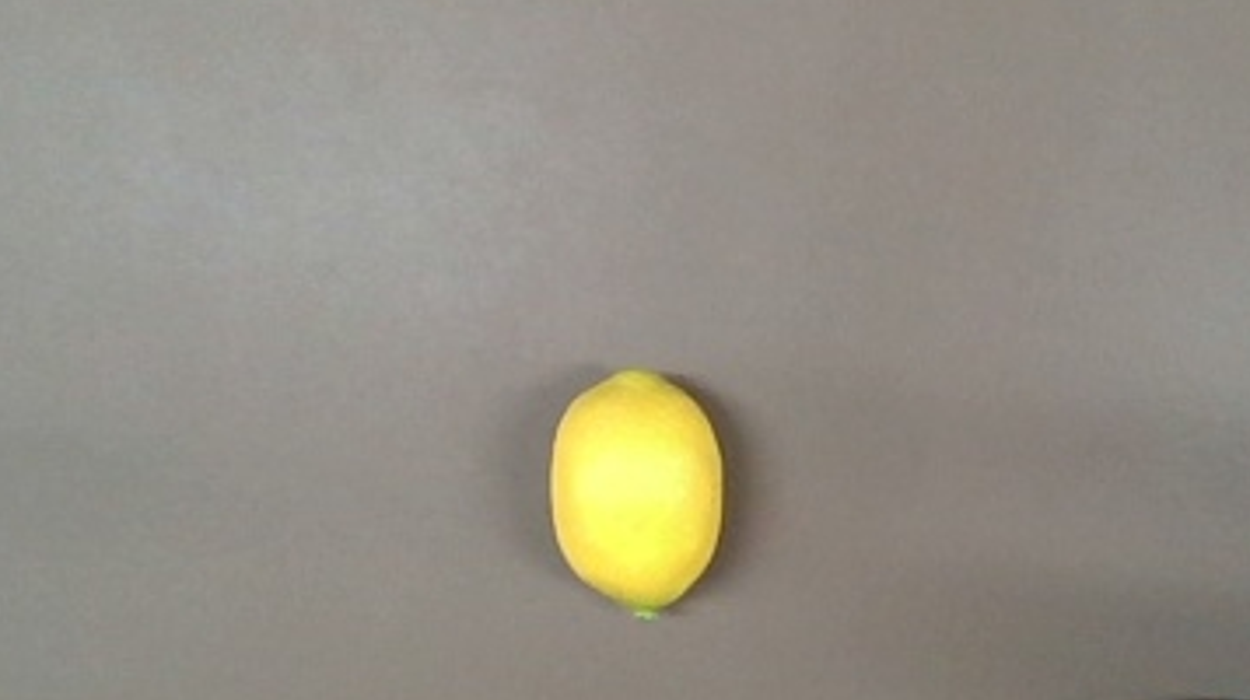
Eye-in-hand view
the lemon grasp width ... 2.4 inches
